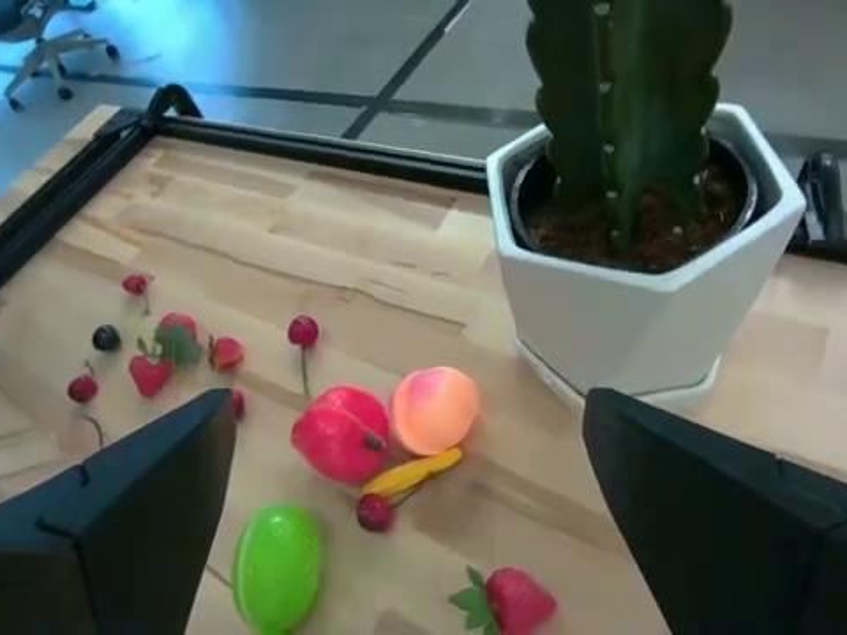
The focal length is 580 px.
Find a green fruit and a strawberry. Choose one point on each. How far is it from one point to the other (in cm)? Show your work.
Green fruit: pixel (277, 563), depth: about 31.8 cm
Strawberry: pixel (509, 605), depth: about 28.7 cm
Offset across the image: about 12.1 cm
Depth offset = 31.8 - 28.7 = 3.1 cm
Straight-line distance = sqrt(offset across the image^2 + depth offset^2) = sqrt(12.1^2 + 3.1^2) = 12.5 cm
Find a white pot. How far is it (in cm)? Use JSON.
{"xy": [627, 332], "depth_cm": 26.8}
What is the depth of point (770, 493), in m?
0.066
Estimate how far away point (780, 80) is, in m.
1.734
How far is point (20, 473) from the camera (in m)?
0.471
